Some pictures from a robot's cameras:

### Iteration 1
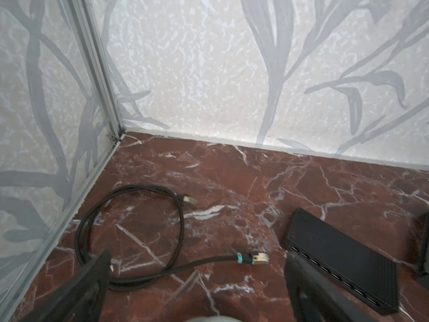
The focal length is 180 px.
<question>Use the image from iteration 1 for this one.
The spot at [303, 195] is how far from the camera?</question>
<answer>about 38.3 cm</answer>
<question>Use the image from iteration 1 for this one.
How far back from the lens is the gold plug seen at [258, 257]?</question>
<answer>about 26.7 cm</answer>

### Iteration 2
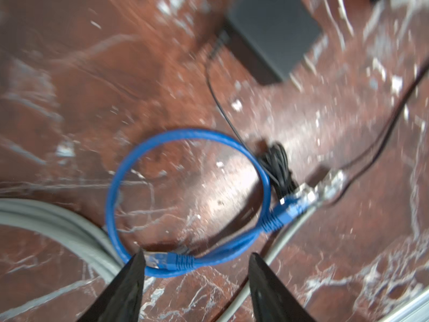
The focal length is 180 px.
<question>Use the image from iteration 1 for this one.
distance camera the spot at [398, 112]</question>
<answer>about 43.3 cm</answer>

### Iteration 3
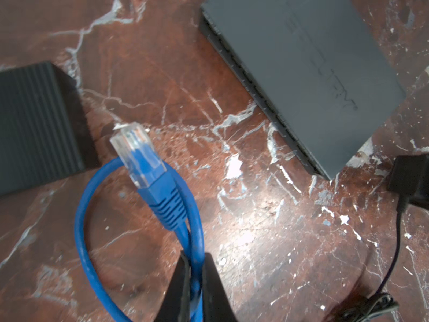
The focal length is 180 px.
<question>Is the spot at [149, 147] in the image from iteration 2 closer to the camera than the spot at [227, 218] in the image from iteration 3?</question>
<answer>yes</answer>

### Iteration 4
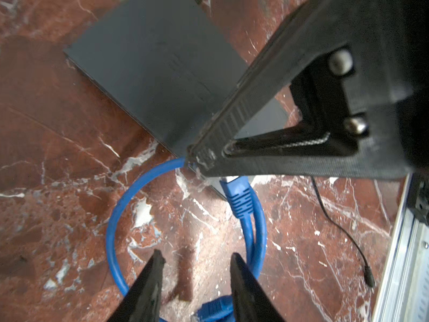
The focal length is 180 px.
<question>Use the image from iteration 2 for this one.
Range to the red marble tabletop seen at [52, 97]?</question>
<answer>about 10.5 cm</answer>
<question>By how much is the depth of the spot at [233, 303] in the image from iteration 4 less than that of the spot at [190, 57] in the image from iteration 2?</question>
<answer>3.2 cm</answer>

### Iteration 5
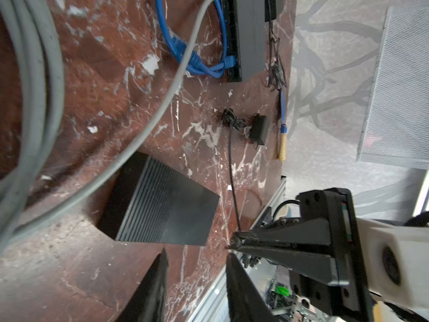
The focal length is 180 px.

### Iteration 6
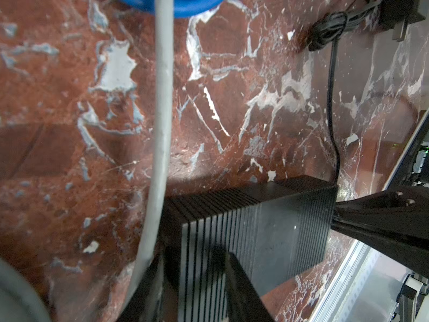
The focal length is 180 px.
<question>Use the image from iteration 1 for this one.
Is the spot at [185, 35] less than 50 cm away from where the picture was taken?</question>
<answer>yes</answer>
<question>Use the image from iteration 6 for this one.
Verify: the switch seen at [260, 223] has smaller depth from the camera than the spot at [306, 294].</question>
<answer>yes</answer>
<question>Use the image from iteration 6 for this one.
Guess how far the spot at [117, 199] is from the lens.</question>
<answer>about 8.4 cm</answer>
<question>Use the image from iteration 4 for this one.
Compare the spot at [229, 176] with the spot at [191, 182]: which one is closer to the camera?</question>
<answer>the spot at [229, 176]</answer>
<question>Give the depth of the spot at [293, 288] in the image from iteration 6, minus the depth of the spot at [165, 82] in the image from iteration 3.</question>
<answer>6.6 cm</answer>
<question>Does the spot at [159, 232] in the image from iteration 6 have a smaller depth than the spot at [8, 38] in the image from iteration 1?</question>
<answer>yes</answer>
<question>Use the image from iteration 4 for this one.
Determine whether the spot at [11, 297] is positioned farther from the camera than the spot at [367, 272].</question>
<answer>no</answer>
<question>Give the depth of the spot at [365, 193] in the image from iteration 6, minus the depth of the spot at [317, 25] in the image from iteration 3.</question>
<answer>12.7 cm</answer>
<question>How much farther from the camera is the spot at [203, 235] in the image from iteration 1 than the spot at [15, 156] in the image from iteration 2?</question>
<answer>19.0 cm</answer>
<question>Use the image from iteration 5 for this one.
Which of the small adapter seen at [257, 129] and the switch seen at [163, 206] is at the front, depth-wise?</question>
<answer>the switch</answer>
